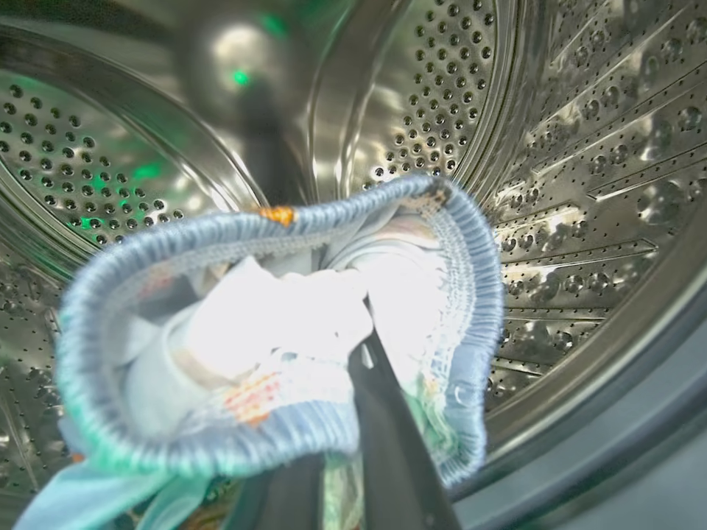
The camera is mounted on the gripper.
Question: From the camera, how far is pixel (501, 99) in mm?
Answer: 341 mm

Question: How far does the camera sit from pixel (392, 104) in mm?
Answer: 319 mm

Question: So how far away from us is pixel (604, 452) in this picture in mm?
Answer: 122 mm

